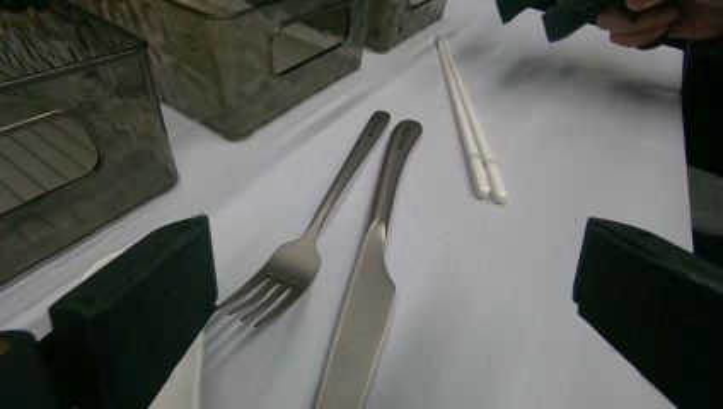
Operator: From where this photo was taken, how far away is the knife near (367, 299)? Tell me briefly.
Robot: About 16.8 centimetres from the camera.
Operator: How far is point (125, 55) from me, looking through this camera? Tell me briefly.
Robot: Close to 14.7 centimetres.
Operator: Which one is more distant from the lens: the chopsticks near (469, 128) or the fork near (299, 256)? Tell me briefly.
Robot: The chopsticks are the more distant one.
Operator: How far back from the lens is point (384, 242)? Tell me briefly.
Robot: 19.2 centimetres from the camera.
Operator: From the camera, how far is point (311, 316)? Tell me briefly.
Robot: Roughly 16.1 centimetres from the viewpoint.
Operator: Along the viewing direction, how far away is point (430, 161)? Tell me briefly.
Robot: 24.5 centimetres or so.
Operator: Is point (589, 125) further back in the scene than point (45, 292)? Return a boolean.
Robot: True
